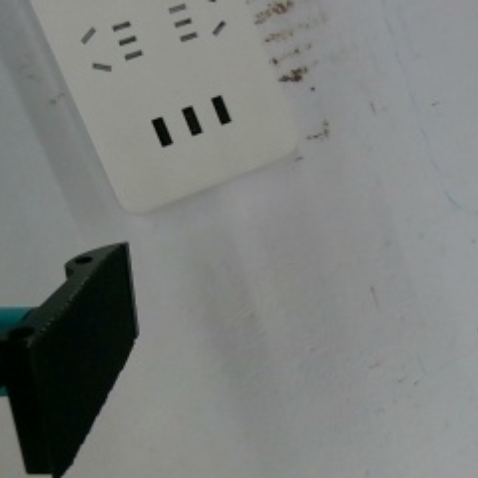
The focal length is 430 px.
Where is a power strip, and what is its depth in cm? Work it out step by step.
Pixel: (170, 110)
Edges: (79, 111), (258, 37)
Apparent span = √((258 − 79)² + (111 − 37)²) = 194 px
Actual span ≈ 8.3 cm
Depth = focal length × actual span ÷ apparent span = 430 × 8.3 ÷ 194 = 18.4 cm
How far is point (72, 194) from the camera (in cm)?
20.6
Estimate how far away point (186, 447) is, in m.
0.222
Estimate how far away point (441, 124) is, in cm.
24.5
